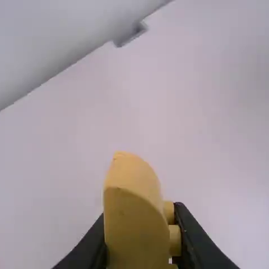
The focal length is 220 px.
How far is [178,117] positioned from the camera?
30.9 cm

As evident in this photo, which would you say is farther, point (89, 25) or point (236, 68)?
point (89, 25)

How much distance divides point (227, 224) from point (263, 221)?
0.039 metres

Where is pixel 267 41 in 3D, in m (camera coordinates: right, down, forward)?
(0.207, -0.145, 0.329)

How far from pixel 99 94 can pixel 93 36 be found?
130 mm

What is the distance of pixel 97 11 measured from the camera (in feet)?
1.252

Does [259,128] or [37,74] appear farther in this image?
[37,74]

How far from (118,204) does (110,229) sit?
10mm

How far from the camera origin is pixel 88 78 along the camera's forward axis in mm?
381

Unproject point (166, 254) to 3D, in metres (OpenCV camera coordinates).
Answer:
(0.010, 0.039, 0.069)

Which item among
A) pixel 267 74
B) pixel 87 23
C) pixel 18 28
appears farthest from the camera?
pixel 87 23

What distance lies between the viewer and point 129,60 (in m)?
0.377

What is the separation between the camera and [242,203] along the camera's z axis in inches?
9.65

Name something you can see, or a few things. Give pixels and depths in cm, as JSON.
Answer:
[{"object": "yellow block", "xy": [135, 224], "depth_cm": 6.8}]

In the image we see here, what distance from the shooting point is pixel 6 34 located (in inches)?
13.34

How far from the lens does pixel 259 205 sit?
9.46 inches

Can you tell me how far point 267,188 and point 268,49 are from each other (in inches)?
8.44

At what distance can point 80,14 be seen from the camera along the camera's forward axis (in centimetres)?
37.1
